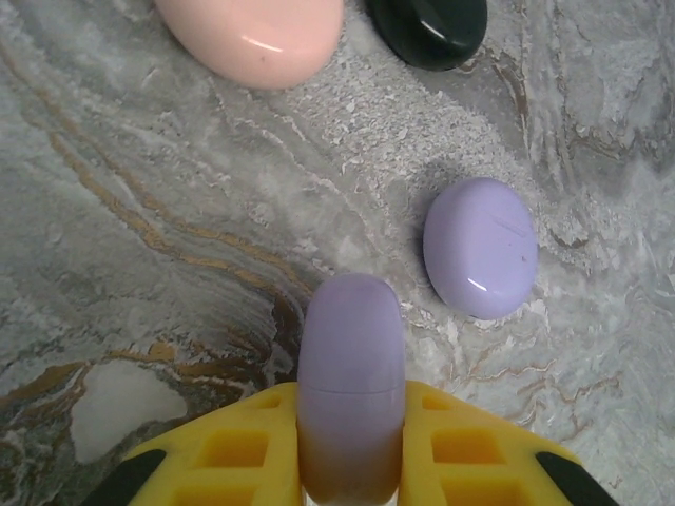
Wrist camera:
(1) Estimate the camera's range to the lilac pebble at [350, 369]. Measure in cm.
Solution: The camera is 7.0 cm from the lilac pebble at [350, 369].
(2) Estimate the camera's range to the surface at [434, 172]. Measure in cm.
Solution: The camera is 15.1 cm from the surface at [434, 172].
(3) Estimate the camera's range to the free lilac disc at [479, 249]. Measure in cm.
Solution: The camera is 13.4 cm from the free lilac disc at [479, 249].
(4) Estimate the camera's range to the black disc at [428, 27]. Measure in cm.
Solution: The camera is 13.2 cm from the black disc at [428, 27].
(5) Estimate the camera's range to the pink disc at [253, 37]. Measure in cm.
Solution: The camera is 9.2 cm from the pink disc at [253, 37].
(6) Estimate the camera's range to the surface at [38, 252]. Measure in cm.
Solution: The camera is 7.9 cm from the surface at [38, 252].
